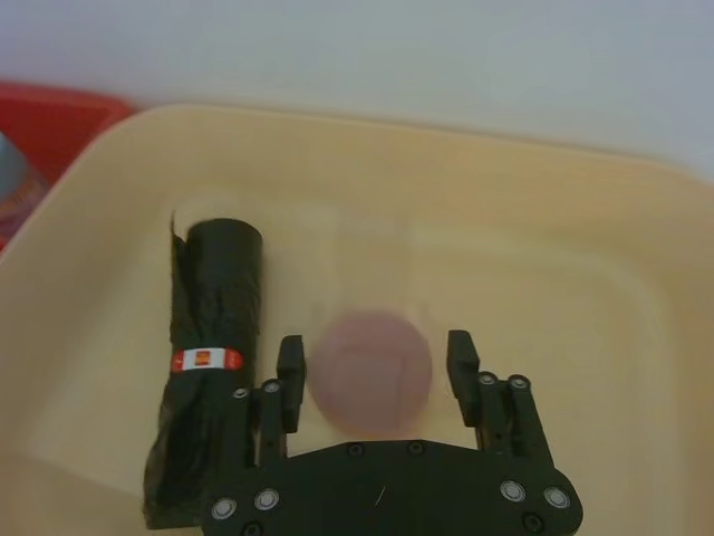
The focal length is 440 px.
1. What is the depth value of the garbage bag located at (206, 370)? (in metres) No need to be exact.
The depth is 0.22 m.
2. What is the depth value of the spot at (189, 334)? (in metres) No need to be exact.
The depth is 0.23 m.
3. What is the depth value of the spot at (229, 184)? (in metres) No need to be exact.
The depth is 0.31 m.
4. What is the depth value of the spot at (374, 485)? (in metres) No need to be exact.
The depth is 0.10 m.
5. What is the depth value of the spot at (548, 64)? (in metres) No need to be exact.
The depth is 0.20 m.
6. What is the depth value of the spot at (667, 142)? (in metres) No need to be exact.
The depth is 0.22 m.
